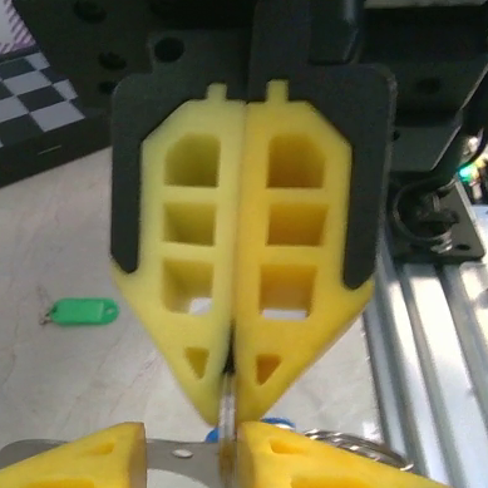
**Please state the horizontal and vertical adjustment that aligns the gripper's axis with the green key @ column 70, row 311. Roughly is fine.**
It's 8cm left and 11cm down in the gripper's frame.

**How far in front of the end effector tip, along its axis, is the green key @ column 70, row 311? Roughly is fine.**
I'd say 23cm.

